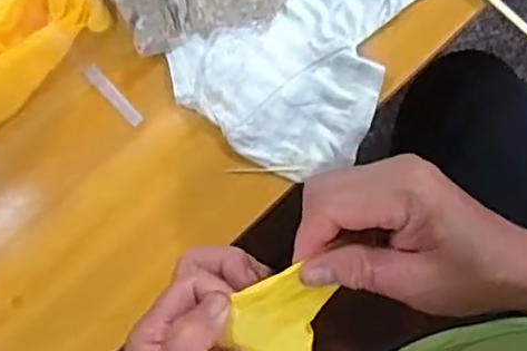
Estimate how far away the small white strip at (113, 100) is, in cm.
46.5
